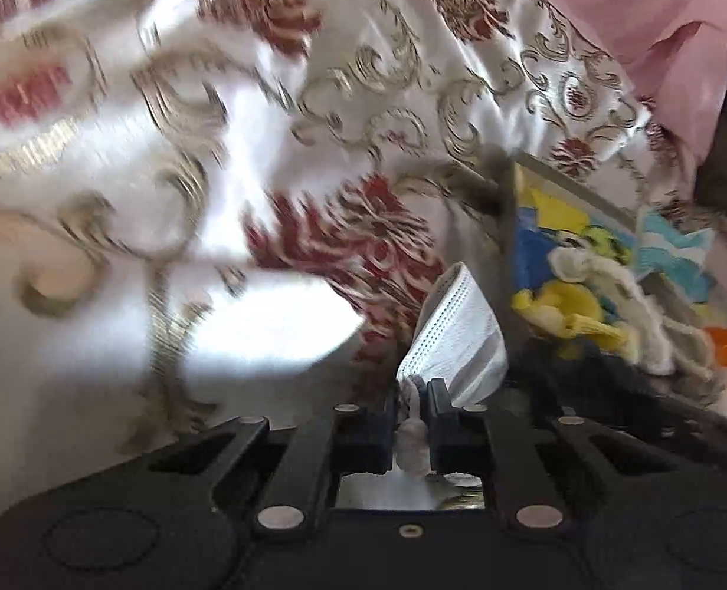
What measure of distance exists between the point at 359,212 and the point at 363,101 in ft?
0.428

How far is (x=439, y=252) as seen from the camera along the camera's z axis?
291 mm

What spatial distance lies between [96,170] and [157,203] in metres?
0.028

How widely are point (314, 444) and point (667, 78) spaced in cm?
81.0

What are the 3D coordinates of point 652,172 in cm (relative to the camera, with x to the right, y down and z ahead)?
(40.3, -17.3, 50.7)

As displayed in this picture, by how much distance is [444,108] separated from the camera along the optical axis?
38.3 cm

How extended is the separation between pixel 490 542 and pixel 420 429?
0.071 metres

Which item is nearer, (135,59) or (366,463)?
(366,463)

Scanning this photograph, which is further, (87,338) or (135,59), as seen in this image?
(135,59)

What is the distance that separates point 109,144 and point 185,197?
0.127 feet

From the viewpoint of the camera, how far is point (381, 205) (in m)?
0.291

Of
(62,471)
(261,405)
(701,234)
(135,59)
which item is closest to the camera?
(62,471)

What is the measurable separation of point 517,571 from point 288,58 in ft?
1.213

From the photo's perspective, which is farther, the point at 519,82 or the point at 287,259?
the point at 519,82

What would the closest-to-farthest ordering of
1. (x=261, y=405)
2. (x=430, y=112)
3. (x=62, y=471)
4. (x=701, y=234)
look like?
(x=62, y=471)
(x=261, y=405)
(x=701, y=234)
(x=430, y=112)

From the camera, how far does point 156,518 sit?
0.187 feet

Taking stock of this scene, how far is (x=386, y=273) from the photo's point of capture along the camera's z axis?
0.250 metres

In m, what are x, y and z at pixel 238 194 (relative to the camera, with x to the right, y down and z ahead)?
(-0.056, -0.044, 0.188)

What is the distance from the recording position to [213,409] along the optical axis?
0.121 metres

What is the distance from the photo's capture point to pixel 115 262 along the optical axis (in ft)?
0.328

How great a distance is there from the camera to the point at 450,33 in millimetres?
407

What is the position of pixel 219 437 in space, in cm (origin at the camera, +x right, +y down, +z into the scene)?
(-3.1, 3.1, 8.8)

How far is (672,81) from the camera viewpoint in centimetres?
54.7
